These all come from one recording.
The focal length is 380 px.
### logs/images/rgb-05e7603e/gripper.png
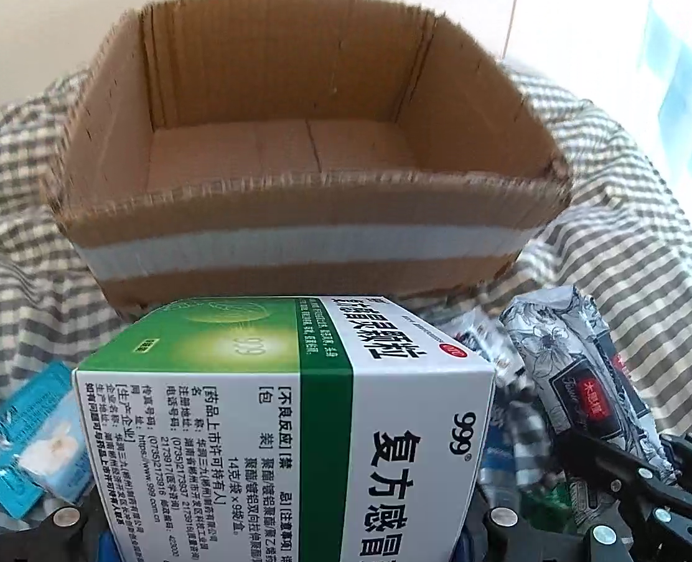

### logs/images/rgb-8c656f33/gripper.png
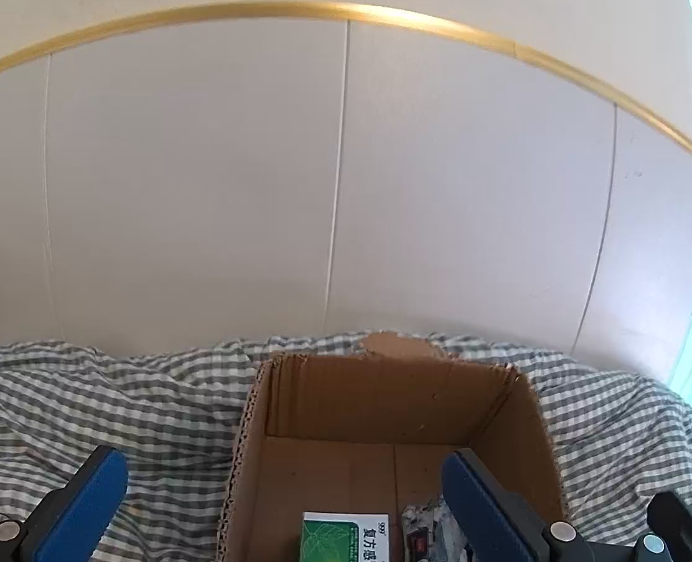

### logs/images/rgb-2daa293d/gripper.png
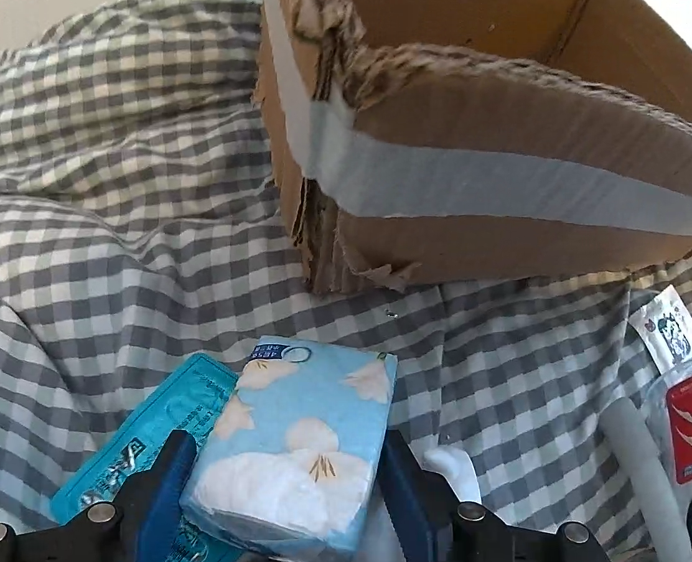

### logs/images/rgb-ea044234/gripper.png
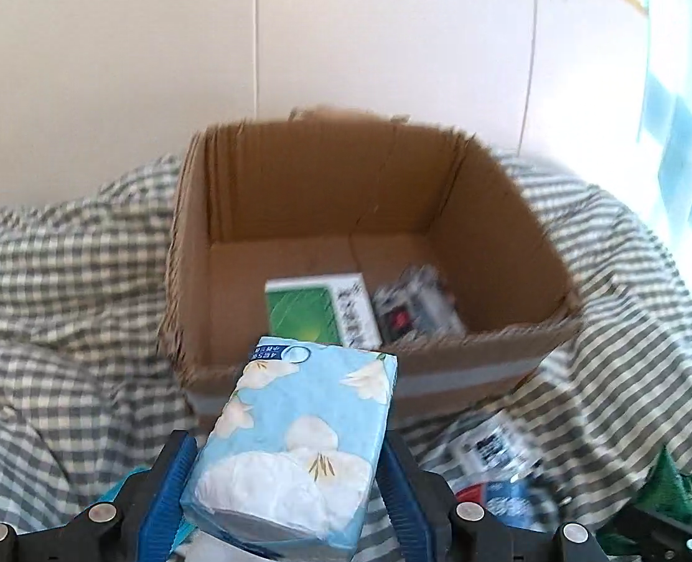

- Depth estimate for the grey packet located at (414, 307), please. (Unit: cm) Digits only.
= 34.0
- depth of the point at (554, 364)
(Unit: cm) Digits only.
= 34.4
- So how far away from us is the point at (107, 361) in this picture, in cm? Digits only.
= 30.6
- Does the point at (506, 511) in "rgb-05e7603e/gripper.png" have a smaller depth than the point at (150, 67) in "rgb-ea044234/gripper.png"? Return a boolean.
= True
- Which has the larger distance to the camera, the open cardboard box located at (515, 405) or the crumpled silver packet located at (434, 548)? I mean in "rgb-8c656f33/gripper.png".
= open cardboard box
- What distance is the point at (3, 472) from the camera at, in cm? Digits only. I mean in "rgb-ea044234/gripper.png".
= 15.1
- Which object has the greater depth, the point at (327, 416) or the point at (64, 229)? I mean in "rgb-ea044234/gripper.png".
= point at (64, 229)
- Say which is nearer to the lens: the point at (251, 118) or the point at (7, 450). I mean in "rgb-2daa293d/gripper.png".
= point at (7, 450)
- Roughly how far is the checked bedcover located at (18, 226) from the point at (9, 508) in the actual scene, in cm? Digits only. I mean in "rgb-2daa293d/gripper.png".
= 14.8
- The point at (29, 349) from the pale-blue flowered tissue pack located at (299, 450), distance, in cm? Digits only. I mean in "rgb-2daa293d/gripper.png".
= 13.7
